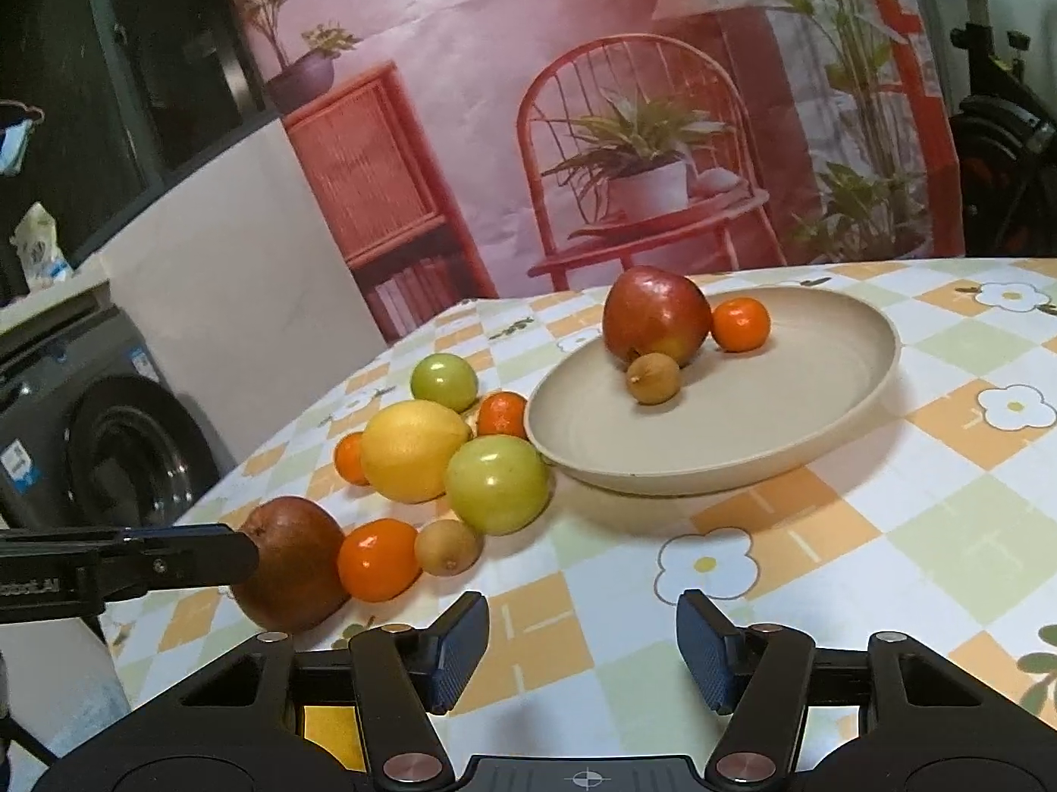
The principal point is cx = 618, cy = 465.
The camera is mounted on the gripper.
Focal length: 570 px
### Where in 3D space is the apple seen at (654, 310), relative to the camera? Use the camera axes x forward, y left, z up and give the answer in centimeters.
29.8, -4.0, 8.6

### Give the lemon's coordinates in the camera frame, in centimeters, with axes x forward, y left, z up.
28.7, 8.9, 1.3

